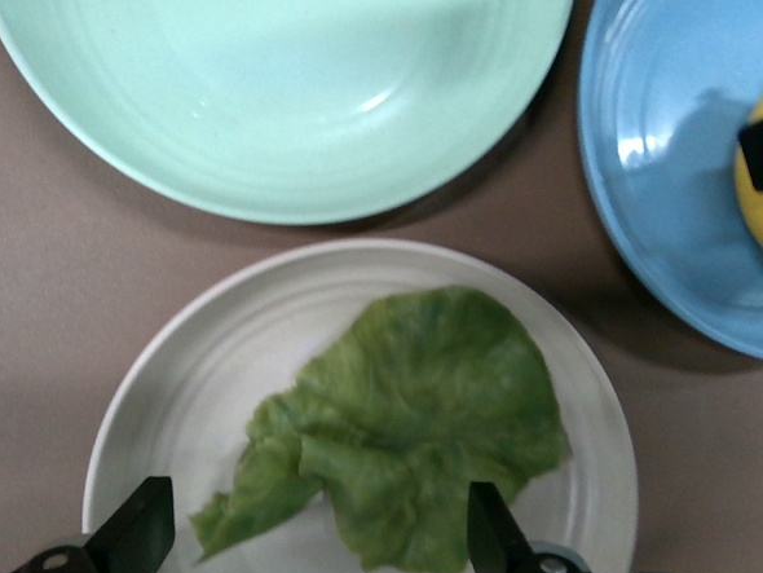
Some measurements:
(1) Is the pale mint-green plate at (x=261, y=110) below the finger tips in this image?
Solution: no
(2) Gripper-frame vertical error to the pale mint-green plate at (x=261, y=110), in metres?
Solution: up 0.135 metres
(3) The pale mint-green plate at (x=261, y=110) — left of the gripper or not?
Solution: yes
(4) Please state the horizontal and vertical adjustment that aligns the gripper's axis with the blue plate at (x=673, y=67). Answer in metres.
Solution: right 0.138 metres and up 0.158 metres
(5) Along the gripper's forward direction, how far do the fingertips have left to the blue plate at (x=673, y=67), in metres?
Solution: 0.048 metres
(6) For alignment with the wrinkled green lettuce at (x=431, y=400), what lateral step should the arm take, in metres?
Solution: right 0.039 metres
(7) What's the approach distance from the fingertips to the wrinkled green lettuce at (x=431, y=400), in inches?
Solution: 1.0 inches
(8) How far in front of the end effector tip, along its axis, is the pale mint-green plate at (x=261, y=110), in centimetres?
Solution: 2.9 centimetres
